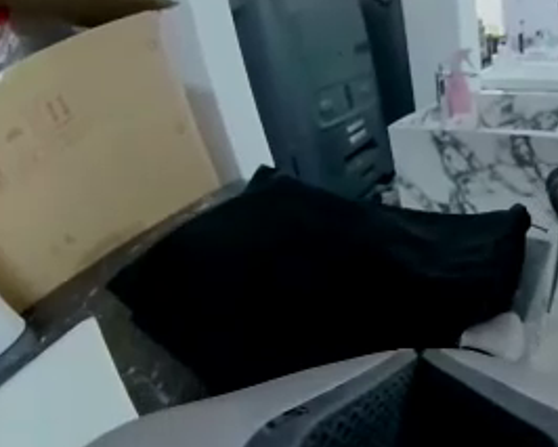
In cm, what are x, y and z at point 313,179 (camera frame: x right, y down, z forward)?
(11.2, -14.9, 108.8)

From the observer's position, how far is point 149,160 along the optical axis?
47.9 cm

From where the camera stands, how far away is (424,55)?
3.479 feet

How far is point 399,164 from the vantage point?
804mm

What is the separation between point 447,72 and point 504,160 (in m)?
0.37

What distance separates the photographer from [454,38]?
0.93 meters

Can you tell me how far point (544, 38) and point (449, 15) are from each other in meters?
2.46

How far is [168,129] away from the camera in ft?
1.57

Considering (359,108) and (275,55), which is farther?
(359,108)

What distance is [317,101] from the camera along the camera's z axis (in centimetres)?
101.1

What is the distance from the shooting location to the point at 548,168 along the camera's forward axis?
19.23 inches

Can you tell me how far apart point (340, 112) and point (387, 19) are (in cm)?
59.1

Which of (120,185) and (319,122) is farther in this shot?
(319,122)

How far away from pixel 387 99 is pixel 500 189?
2.867ft

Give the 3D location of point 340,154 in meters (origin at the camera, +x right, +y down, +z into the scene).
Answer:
(0.209, -0.245, 1.103)

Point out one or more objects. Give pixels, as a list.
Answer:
- black bag [332, 269]

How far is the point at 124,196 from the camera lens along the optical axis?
47.4 centimetres

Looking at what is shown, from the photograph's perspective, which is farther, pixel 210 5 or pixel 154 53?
pixel 210 5
